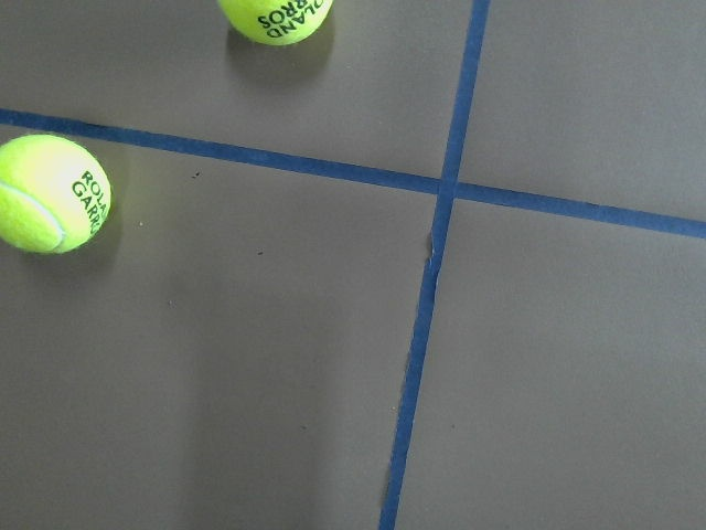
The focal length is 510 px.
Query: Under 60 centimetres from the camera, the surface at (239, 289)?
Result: yep
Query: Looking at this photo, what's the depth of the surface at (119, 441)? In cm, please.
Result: 33.5 centimetres
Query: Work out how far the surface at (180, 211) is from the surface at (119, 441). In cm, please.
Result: 15.6 centimetres
